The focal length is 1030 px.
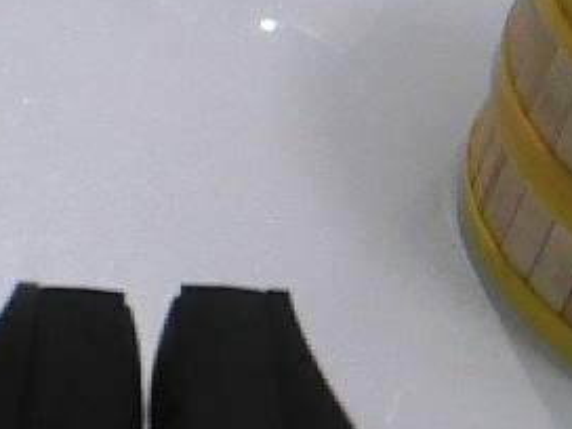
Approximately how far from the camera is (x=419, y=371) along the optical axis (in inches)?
16.14

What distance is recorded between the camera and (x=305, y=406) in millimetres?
96

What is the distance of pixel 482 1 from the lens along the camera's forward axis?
1.937 ft

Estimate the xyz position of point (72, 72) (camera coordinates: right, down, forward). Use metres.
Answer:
(-0.105, -0.070, 0.500)

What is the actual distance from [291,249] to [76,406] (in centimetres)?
35.2

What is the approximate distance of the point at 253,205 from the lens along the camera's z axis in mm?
456

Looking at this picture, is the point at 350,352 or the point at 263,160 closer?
the point at 350,352

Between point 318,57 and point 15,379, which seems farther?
point 318,57

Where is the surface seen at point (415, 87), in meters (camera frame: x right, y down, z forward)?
(0.065, -0.064, 0.529)

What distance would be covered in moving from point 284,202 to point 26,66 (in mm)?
149

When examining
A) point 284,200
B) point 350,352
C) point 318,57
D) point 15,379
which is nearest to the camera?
point 15,379

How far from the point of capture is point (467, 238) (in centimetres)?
46.0

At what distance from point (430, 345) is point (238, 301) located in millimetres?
316

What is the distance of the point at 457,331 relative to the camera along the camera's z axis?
1.396 ft

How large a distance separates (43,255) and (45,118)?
0.084 metres

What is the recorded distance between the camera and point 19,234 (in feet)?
1.392

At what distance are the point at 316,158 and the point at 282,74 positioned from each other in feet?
0.203

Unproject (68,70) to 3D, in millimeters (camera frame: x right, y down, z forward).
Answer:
(-107, -71, 499)

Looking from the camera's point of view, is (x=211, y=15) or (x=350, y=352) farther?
(x=211, y=15)

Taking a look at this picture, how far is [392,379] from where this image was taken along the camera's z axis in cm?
40.5

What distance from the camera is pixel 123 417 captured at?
0.090m

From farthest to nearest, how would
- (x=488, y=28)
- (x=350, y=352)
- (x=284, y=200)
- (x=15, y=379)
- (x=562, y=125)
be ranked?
(x=488, y=28) > (x=284, y=200) > (x=350, y=352) > (x=562, y=125) > (x=15, y=379)
